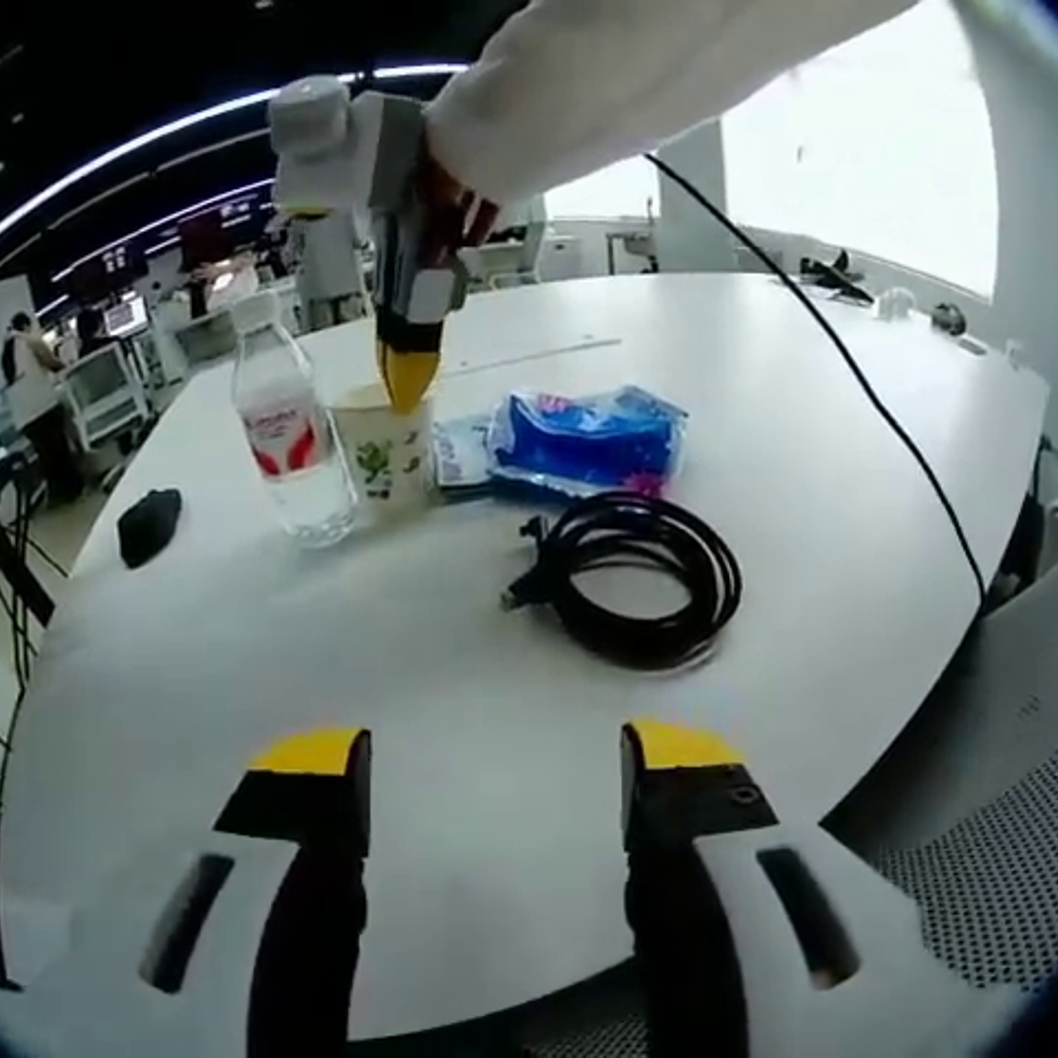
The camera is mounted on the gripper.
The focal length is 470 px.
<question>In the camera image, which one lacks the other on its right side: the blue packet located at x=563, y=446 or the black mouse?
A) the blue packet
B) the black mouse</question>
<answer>A) the blue packet</answer>
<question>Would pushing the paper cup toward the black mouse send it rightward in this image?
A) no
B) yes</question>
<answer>A) no</answer>
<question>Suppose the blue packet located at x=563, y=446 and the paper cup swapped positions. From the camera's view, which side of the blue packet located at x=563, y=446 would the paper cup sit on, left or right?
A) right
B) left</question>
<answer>A) right</answer>
